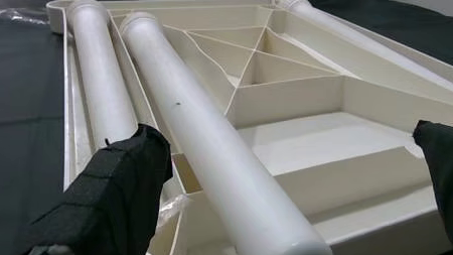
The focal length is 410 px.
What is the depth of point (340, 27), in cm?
50.3
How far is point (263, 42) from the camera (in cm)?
48.2
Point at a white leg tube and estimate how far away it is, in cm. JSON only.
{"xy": [94, 39], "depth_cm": 40.0}
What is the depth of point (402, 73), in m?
0.377
